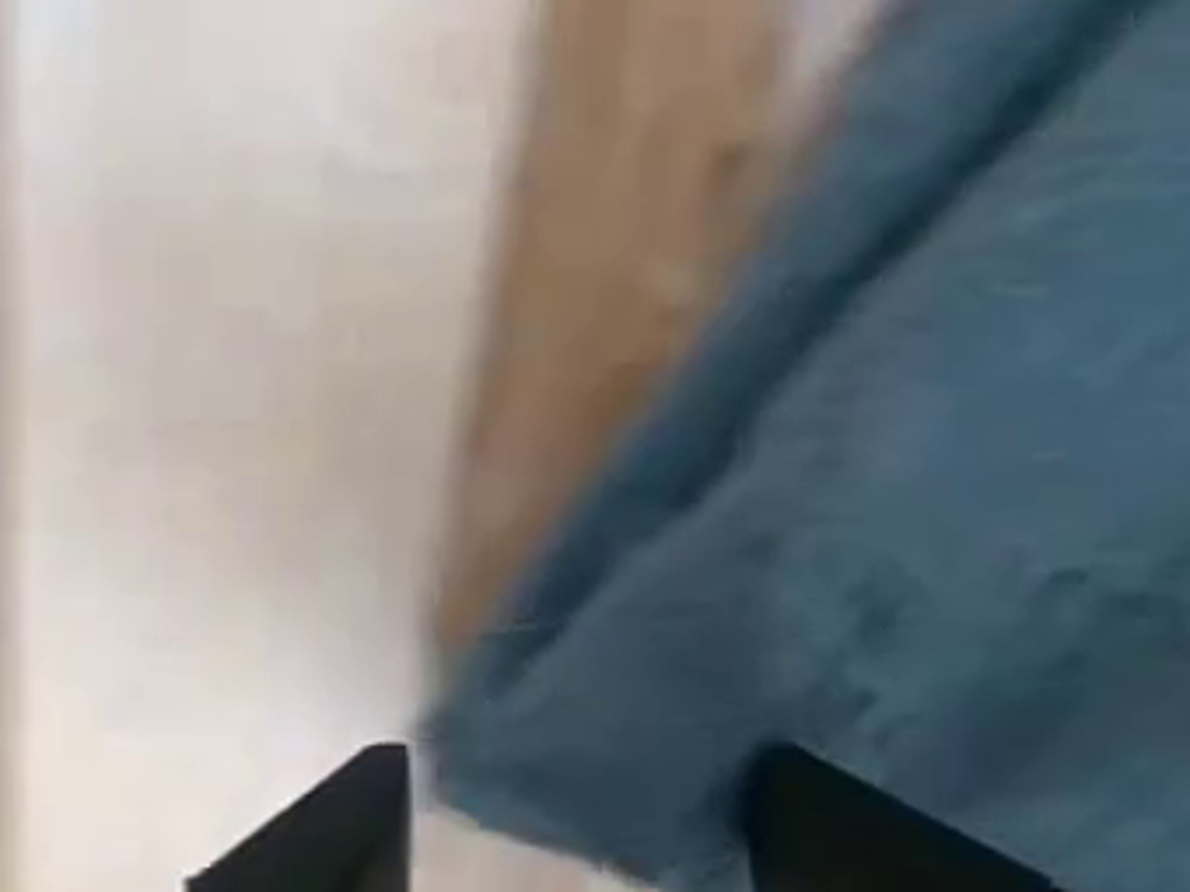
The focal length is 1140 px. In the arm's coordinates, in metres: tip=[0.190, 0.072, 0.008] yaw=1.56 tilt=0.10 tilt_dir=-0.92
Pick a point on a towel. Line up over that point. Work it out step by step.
Towel: at (530, 743)
Spot straight below the gripper: (593, 733)
Gap right in the picture ≈ -0.006 m
Gap up in the picture ≈ -0.002 m
Picture right, in the arm's axes = (cos(yaw), sin(yaw)) = (cos(1.56), sin(1.56)) = (0.011, 1.000)
Picture up, in the arm's axes = (-sin(yaw), cos(yaw)) = (-1.000, 0.011)
Move = gap right · picture right + gap up · picture up = -0.006 · (0.011, 1.000) + (-0.002) · (-1.000, 0.011) = (0.002, -0.006) m
Target = tip + move = (0.190, 0.072) + (0.002, -0.006) = (0.192, 0.066) m
Distance to move = √(0.002² + (-0.006)²) = 0.006 m
Lined up to begin with (within 0.02 m)? 0.006 < 0.02, so yes
